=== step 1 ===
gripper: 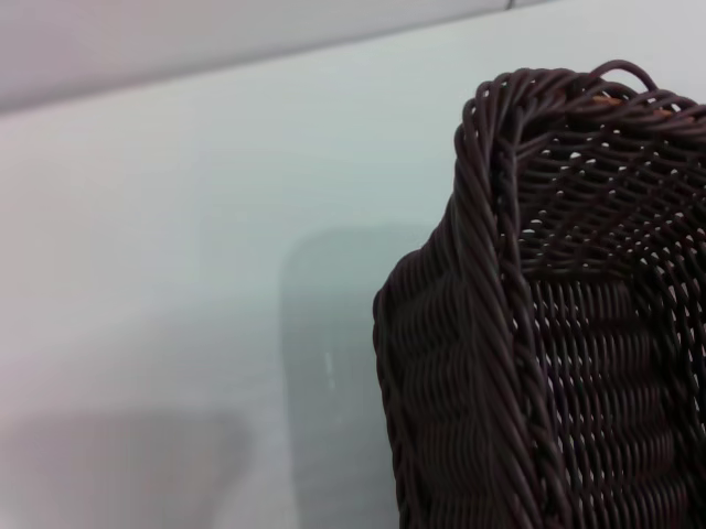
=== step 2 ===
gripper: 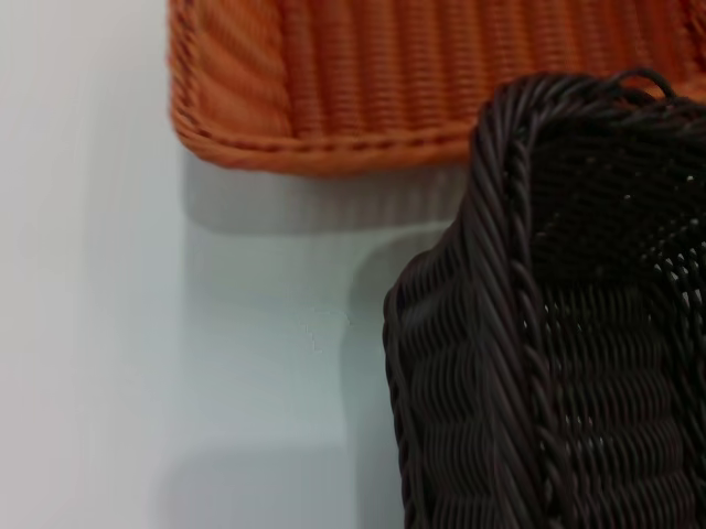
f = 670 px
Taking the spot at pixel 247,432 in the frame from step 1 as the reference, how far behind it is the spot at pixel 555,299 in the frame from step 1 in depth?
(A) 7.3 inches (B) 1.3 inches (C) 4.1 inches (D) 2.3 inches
D
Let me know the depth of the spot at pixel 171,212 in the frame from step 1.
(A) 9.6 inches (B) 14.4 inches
B
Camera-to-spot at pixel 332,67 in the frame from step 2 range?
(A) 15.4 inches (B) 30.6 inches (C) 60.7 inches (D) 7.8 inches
A
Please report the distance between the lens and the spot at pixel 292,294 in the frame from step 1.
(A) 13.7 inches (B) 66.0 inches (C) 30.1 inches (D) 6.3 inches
A
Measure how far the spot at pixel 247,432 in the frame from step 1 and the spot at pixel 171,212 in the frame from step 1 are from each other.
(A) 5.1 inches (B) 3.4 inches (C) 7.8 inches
A
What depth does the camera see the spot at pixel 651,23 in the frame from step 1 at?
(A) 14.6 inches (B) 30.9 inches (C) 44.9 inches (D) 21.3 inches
D
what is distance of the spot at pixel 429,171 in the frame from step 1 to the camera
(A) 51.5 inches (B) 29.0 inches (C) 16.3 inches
C
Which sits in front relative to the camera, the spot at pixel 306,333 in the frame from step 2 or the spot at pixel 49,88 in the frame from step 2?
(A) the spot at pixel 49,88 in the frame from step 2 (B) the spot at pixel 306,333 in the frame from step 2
B
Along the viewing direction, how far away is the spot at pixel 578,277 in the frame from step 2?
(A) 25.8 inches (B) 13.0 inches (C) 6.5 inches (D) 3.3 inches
B
